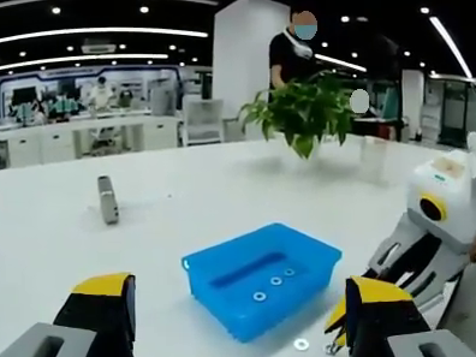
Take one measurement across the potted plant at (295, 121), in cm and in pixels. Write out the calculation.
Physical size: about 30.0 cm
Edges: (262, 132), (349, 104)
Size in the image = sqrt((349 - 262)^2 + (132 - 104)^2) = 91 px
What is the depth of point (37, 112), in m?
3.868
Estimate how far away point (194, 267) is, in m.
0.280
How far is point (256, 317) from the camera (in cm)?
20.4
